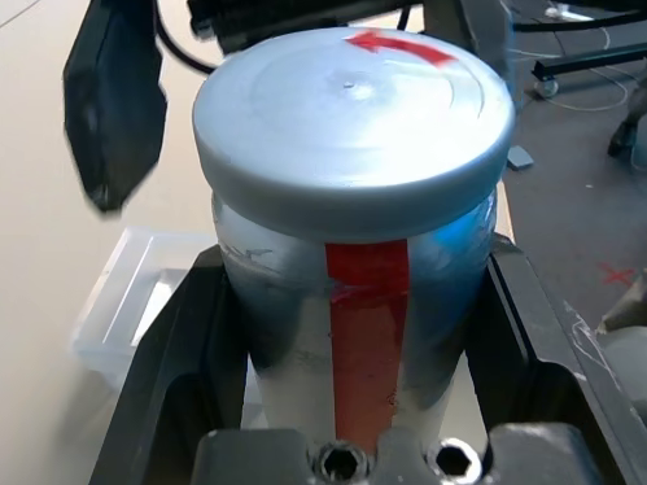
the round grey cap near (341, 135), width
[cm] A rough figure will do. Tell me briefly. Approximately 5cm.
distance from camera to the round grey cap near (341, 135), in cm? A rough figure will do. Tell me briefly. Approximately 8cm.
